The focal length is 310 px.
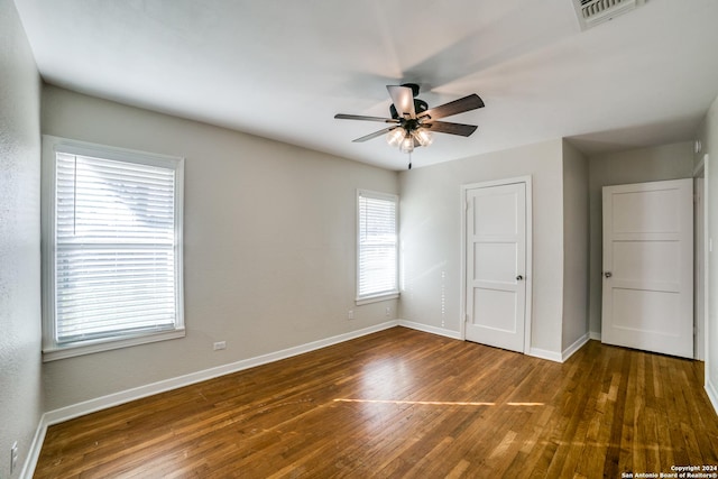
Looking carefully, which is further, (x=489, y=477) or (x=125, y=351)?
(x=125, y=351)

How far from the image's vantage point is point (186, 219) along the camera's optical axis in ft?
10.1

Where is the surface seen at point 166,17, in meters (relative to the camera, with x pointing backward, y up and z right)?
(-1.70, 1.20, -1.04)

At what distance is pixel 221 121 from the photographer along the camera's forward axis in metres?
3.17

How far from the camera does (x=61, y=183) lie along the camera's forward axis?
2.44m

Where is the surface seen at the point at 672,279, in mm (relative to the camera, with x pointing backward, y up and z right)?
(-3797, -488, 3789)

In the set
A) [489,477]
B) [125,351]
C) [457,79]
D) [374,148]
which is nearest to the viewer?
[489,477]

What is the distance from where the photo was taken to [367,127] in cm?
331

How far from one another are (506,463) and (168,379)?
9.45 feet

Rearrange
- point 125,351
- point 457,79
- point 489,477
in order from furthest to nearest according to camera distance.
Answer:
point 125,351
point 457,79
point 489,477

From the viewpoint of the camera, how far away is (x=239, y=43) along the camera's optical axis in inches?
75.7

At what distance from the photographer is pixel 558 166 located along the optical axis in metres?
3.64

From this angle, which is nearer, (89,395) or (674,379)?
(89,395)

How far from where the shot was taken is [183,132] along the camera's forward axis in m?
3.07

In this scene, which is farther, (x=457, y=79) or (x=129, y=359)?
(x=129, y=359)

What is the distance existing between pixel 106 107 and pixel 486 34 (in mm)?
2991

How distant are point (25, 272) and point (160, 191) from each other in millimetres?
1233

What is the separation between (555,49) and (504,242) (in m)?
2.56

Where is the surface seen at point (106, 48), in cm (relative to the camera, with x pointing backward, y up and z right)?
(-198, 120, -159)

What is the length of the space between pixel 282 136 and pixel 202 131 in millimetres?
823

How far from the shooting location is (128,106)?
2.76 m

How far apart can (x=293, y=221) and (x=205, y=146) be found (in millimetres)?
1261

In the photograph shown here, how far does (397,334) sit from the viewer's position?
15.6 ft
